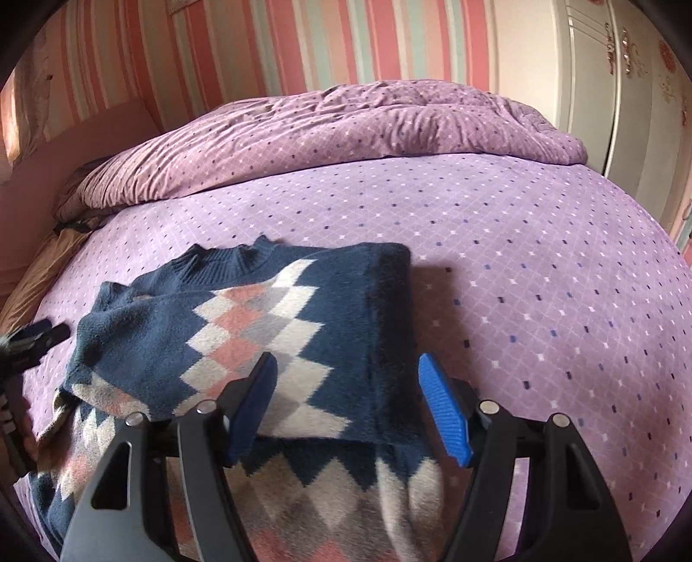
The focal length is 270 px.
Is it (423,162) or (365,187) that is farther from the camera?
(423,162)

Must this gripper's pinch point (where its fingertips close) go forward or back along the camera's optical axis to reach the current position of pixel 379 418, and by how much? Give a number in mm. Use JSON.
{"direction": "forward", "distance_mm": 25}

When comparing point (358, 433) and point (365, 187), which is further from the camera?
point (365, 187)

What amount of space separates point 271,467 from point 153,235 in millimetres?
571

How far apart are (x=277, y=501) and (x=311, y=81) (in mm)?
1632

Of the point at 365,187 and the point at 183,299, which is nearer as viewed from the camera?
the point at 183,299

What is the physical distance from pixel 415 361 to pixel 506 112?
0.837 m

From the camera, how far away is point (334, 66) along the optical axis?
1084mm

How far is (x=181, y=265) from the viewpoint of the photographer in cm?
35.4

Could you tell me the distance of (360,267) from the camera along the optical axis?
25.1 centimetres

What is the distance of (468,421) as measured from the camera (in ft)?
0.207

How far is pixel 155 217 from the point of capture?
552 mm

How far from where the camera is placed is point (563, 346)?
0.199 metres

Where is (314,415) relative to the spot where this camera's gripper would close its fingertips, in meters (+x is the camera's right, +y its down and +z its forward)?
(-0.023, 0.053, 0.036)

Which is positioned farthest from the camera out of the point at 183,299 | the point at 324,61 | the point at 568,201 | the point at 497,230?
the point at 324,61

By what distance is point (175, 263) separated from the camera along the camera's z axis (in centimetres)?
35.2

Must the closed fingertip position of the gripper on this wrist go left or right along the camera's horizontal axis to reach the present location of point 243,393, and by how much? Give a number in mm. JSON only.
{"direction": "left", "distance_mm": 35}

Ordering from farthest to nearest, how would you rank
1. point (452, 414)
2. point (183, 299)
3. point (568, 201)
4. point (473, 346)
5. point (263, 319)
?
point (568, 201), point (183, 299), point (263, 319), point (473, 346), point (452, 414)

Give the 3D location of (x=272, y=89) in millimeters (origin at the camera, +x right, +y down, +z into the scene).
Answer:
(-422, -1109, 1181)

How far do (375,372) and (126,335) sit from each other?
0.302 meters

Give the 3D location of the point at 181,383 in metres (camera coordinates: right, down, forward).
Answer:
(-0.154, 0.092, 0.202)

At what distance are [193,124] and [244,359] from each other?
0.812 meters

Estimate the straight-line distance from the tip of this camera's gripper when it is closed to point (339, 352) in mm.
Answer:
78

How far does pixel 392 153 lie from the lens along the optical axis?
0.577 meters

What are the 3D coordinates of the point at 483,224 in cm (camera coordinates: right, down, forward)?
(20.1, -8.9, 35.0)

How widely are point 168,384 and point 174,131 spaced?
83.2 cm

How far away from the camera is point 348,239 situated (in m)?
0.364
